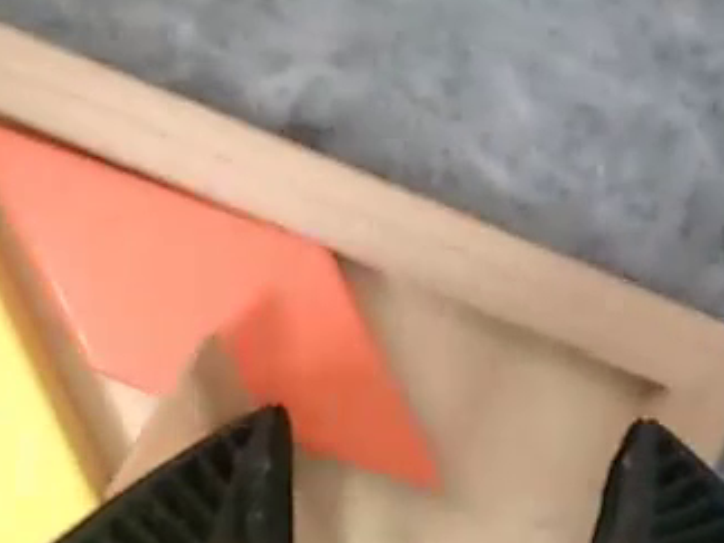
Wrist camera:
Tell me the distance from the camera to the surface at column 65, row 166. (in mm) 126 mm
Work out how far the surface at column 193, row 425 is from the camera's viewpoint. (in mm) 121 mm
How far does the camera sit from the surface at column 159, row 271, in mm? 128 mm
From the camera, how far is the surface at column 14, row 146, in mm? 125 mm
